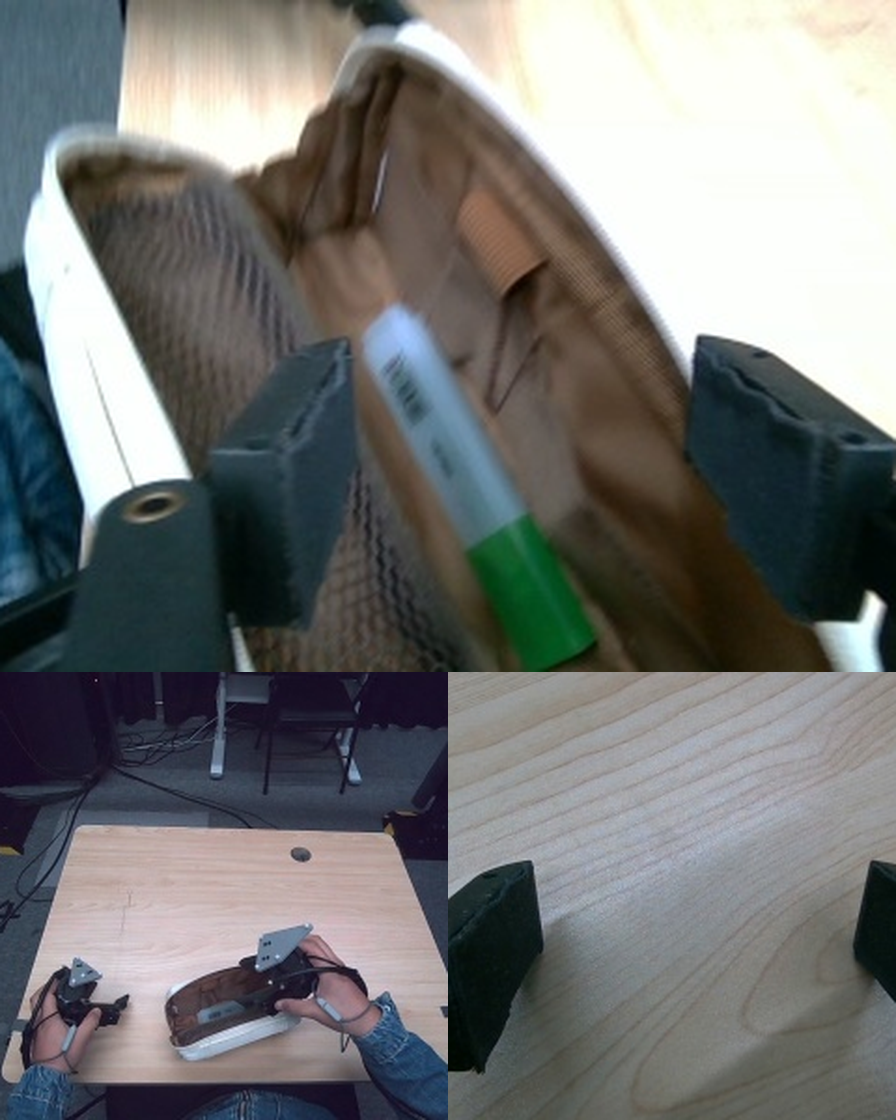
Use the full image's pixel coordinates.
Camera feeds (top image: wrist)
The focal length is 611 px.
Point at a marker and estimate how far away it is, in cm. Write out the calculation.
Pixel: (465, 485)
Edges: (442, 503), (502, 473)
Size in the image = sqrt((502 - 442)**2 + (503 - 473)**2) = 67 px
Physical size ~ 2.1 cm
Distance from the camera = focal length * physical size / size in the image = 611 * 2.1 / 67 = 19.2 cm
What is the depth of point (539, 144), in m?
0.131
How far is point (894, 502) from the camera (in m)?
0.067
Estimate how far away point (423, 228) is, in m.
0.188
